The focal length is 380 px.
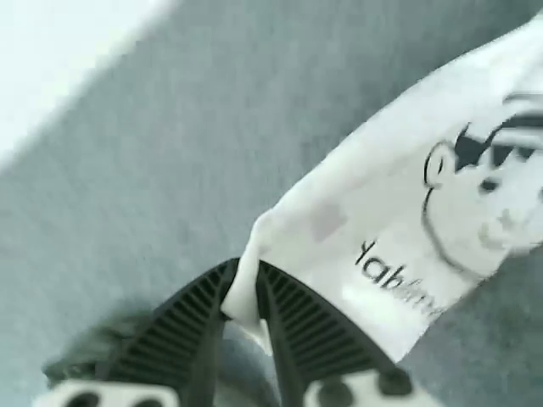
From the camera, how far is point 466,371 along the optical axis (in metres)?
0.26

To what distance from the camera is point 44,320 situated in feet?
1.32

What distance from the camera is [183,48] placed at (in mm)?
392

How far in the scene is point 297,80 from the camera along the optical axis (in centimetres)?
34.0

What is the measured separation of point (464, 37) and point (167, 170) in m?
0.28

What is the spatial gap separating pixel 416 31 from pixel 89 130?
13.39 inches

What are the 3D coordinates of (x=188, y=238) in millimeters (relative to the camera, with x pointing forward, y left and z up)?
(355, 76, -32)

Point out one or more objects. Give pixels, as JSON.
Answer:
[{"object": "white shirt", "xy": [400, 221]}]

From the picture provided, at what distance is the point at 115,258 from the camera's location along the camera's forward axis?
382mm

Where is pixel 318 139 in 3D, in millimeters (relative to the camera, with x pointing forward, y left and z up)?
(324, -41, 55)

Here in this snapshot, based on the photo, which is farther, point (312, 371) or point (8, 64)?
point (8, 64)

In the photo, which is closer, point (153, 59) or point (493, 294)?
point (493, 294)

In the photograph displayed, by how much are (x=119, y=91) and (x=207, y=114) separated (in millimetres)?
117

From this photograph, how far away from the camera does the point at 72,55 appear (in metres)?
0.39

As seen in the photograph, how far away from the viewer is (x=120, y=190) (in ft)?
1.29

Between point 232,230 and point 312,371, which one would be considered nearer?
point 312,371

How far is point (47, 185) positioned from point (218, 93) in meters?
0.23

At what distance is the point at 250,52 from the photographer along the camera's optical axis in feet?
1.19
